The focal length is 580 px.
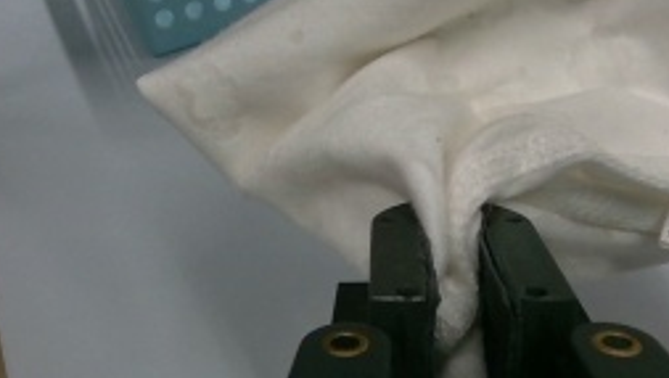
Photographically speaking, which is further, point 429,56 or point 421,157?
point 429,56

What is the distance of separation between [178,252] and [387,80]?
0.145 metres

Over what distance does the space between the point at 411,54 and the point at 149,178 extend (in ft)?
0.554

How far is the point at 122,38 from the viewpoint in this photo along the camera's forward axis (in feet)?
1.053

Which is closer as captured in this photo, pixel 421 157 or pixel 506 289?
pixel 506 289

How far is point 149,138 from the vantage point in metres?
0.274

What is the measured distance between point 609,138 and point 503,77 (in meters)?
0.027

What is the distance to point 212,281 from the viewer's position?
0.224 m

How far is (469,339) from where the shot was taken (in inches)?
3.44

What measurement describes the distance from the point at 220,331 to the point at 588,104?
0.151 m

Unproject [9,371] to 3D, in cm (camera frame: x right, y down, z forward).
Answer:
(-11.3, 6.4, 20.9)

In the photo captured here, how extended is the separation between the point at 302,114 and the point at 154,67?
0.202m

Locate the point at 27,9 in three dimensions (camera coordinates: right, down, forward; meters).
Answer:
(-0.169, -0.099, 0.342)

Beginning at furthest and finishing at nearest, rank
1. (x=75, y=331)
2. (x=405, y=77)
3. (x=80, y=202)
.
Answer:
(x=80, y=202) > (x=75, y=331) > (x=405, y=77)

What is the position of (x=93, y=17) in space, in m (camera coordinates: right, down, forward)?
(-0.131, -0.094, 0.334)

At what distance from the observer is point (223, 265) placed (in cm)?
22.8

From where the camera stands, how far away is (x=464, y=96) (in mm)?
123

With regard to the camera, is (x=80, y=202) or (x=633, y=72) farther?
(x=80, y=202)

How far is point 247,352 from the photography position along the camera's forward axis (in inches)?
8.05

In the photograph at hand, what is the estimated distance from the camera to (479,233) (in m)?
0.095

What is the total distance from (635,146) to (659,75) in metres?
0.018

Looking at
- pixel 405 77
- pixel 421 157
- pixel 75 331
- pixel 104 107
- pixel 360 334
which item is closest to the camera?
pixel 360 334

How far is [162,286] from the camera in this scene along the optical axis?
224 millimetres
